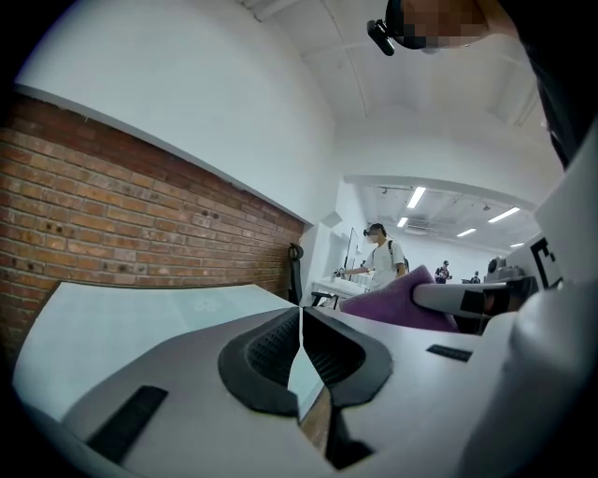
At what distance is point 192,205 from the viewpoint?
2.170 ft

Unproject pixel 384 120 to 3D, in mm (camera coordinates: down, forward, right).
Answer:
(-1623, 1416, 1165)

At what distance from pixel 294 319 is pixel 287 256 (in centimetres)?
140.9

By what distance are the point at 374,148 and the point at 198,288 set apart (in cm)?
223.8

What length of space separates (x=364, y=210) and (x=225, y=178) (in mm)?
4490

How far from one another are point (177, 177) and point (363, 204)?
434.0cm

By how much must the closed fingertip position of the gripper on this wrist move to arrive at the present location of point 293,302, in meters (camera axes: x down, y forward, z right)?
(0.514, 1.069, -0.061)

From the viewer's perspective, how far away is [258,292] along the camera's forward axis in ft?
3.018

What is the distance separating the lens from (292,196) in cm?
120.6

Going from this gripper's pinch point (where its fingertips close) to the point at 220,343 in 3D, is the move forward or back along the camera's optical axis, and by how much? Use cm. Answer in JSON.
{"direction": "back", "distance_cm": 5.3}

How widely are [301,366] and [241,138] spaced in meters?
1.118

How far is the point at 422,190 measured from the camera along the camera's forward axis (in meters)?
2.391

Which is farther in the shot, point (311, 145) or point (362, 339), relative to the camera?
point (311, 145)

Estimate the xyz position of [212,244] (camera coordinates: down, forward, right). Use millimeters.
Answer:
(37, 798, -549)

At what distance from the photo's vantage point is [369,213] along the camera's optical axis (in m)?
4.534

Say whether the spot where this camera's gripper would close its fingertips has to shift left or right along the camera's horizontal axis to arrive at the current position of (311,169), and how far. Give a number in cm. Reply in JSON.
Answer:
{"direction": "right", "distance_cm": 11.5}

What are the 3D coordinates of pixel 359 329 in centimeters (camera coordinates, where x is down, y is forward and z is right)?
(5.4, 7.1, 3.5)

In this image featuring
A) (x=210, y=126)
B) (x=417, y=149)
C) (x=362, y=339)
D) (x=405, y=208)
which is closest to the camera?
(x=362, y=339)

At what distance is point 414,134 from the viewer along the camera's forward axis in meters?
1.228

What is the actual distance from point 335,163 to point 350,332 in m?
1.970

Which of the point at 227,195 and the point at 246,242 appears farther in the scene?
the point at 246,242

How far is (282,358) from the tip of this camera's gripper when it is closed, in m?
0.048

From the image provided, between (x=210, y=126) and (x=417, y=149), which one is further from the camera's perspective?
(x=417, y=149)

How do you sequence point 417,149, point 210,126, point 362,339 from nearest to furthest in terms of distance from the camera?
point 362,339 → point 210,126 → point 417,149

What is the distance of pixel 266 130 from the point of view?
0.813 metres

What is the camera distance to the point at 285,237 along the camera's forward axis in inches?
56.21

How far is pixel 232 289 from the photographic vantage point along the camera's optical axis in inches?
33.06
